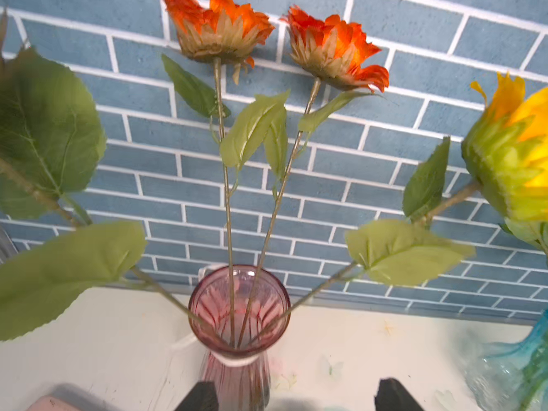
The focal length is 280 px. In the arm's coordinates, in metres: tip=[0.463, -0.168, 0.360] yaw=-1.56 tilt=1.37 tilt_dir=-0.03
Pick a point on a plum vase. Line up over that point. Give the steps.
Plum vase: at (236, 372)
Going straight down, the gripper lands: below the image
Error right in the image ≈ -0.024 m
Error up in the image ≈ 0.096 m
Image right, in the arm's axes = (cos(yaw), sin(yaw)) = (cos(-1.56), sin(-1.56)) = (0.011, -1.000)
Image up, in the arm's axes = (-sin(yaw), cos(yaw)) = (1.000, 0.011)
Move = error right · image right + error up · image up = -0.024 · (0.011, -1.000) + 0.096 · (1.000, 0.011) = (0.096, 0.025) m
Goal = tip + move = (0.463, -0.168) + (0.096, 0.025) = (0.559, -0.143) m
Length of the move = √(0.096² + 0.025²) = 0.099 m
Lined up before the move (within 0.02 m)? 0.099 ≥ 0.02, so no
